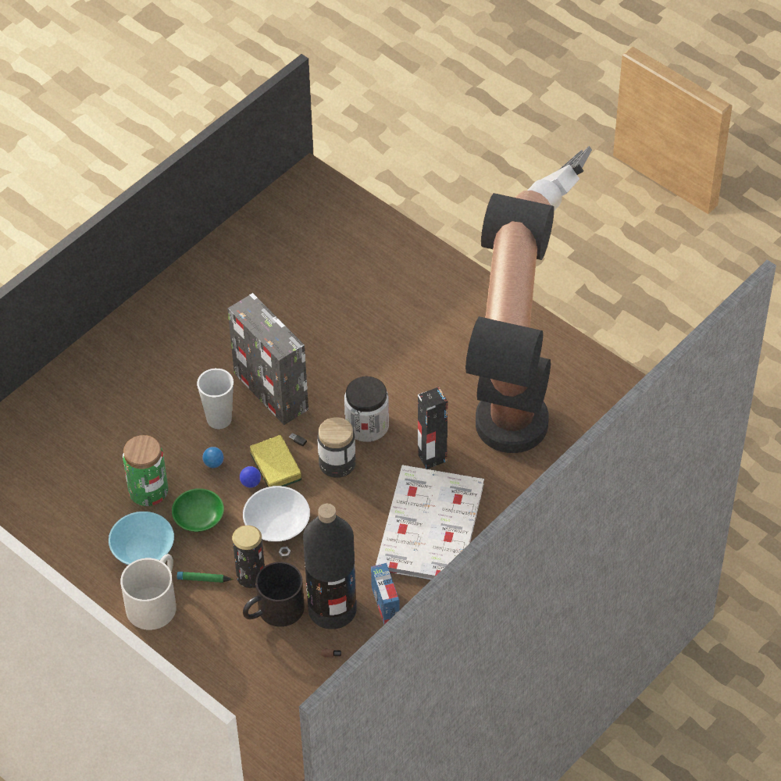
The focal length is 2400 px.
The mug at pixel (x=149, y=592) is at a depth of 436 cm.
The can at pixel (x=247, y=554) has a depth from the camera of 428 cm.
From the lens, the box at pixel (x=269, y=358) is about 448 cm away.
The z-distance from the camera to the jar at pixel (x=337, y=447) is 444 cm.
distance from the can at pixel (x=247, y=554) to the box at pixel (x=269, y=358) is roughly 40 cm
